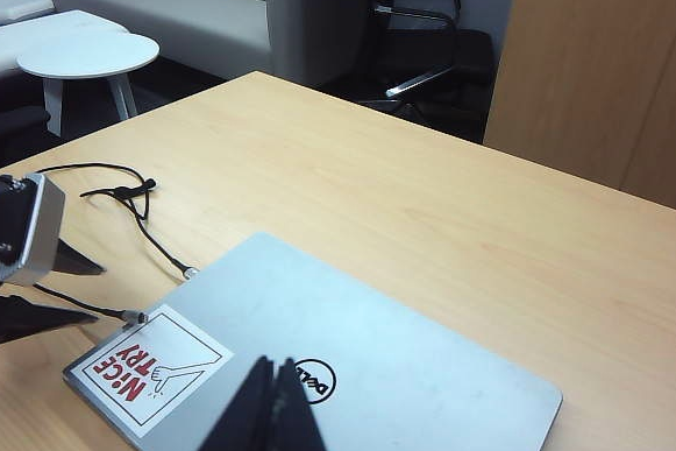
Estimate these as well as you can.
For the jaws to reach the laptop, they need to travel 0.057 meters to the right, 0.273 meters down and 0.205 meters forward.
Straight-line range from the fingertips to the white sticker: 0.370 meters.
